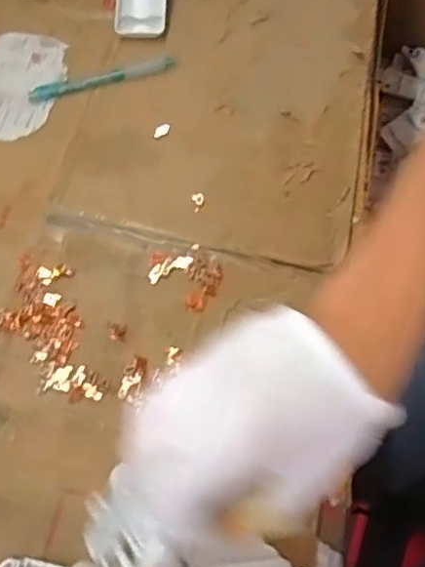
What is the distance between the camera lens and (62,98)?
0.513 meters

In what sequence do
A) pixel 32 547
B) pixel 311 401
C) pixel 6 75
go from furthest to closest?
pixel 6 75 → pixel 32 547 → pixel 311 401

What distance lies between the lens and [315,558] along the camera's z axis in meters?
0.410

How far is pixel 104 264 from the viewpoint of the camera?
464mm

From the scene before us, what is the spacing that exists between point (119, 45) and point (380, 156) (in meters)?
0.434

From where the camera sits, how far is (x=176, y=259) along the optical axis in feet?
1.519

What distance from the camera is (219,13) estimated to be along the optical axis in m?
0.554

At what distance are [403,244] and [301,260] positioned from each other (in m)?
0.073

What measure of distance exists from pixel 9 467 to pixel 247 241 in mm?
224

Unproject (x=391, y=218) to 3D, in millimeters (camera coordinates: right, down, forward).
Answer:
(128, -50, 451)

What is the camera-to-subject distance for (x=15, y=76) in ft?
1.721

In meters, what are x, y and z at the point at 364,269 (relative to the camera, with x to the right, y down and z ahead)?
(0.110, -0.013, 0.465)

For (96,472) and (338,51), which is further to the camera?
(338,51)

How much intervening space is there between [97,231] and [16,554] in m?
0.216

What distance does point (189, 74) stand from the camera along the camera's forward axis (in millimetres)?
524

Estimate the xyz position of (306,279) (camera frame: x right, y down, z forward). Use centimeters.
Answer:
(6.8, -0.6, 46.6)

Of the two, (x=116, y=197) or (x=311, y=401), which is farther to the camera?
(x=116, y=197)

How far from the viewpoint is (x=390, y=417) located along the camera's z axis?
0.977 ft

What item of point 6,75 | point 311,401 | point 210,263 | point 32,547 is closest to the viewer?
point 311,401

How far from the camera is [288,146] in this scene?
0.503 metres

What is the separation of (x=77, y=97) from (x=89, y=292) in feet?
0.578

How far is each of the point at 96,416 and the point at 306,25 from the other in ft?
1.262

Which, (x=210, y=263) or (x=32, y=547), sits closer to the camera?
(x=32, y=547)
